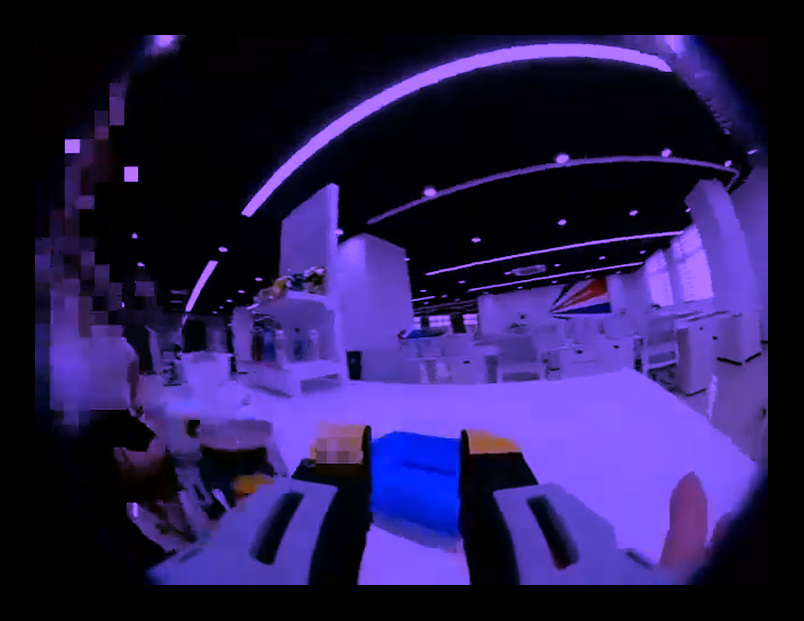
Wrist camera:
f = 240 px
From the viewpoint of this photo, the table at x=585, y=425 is 0.43 metres away.
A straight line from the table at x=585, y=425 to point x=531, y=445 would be 0.16 metres long.
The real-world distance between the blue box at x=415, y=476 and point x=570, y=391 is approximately 0.64 metres.
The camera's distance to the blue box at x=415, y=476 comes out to 0.37 metres.
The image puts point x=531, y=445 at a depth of 0.42 metres.
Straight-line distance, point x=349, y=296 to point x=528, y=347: 2.39 metres.
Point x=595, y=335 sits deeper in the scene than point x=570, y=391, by 1.14 metres.
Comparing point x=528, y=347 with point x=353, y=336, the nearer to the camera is point x=528, y=347.
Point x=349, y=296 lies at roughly 3.30 metres from the camera.
